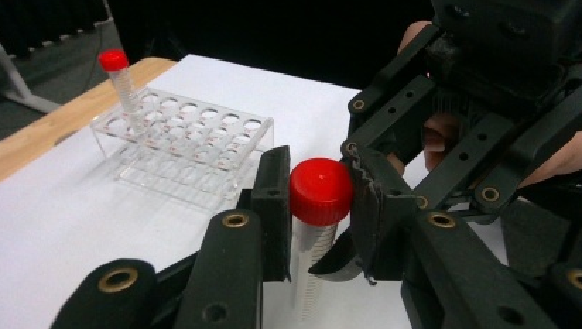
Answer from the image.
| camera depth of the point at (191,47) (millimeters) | 1271 |
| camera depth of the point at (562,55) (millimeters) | 112 |
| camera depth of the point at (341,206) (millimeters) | 85 |
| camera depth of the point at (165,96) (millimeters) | 323 |
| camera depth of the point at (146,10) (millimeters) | 1231 |
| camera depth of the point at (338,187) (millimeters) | 85 |
